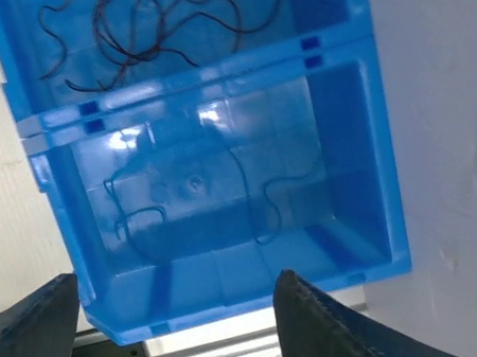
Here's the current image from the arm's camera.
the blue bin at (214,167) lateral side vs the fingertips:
right
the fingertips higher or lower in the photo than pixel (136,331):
higher
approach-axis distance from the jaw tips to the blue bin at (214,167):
20.7 cm
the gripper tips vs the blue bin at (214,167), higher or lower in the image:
lower
